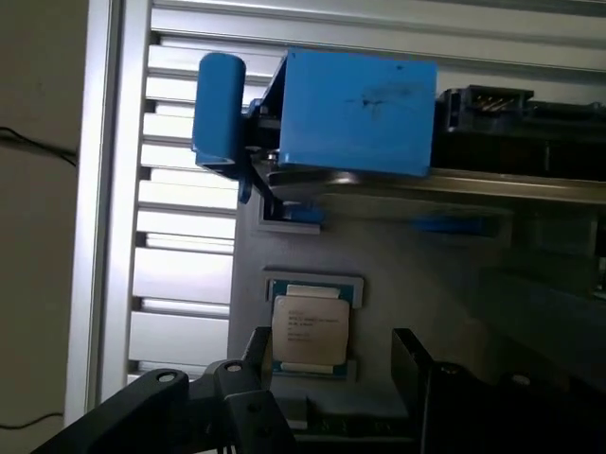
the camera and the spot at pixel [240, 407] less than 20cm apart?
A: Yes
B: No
A: Yes

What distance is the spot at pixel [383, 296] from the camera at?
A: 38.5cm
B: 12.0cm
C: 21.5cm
C: 21.5cm

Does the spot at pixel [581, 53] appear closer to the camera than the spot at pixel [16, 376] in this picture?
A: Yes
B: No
A: Yes

